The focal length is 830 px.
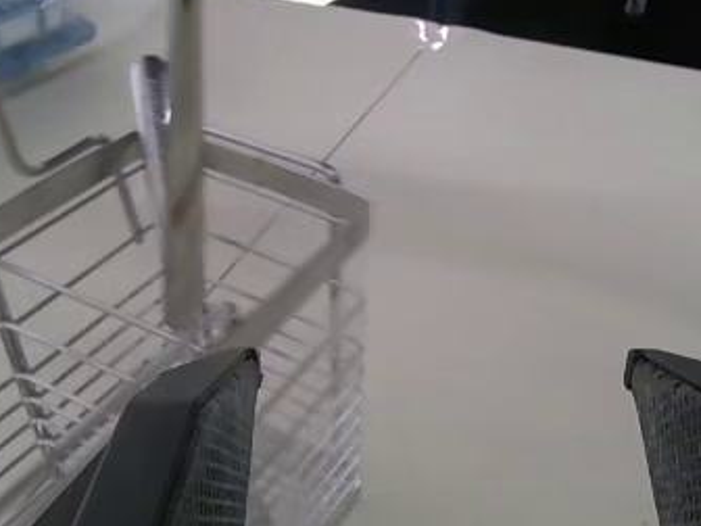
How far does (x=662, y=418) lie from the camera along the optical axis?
0.095 meters

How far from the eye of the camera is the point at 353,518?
30.8cm

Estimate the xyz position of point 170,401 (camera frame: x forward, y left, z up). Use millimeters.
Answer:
(78, 17, -13)

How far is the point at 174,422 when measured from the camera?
0.075m

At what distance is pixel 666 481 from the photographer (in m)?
0.093

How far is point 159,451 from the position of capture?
2.82 inches

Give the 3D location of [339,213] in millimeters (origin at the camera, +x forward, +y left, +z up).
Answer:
(231, 3, 13)

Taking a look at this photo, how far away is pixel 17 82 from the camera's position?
601 mm

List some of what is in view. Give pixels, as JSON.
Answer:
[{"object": "handle", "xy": [184, 126]}]

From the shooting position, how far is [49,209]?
235 millimetres

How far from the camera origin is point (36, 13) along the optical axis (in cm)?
59.6
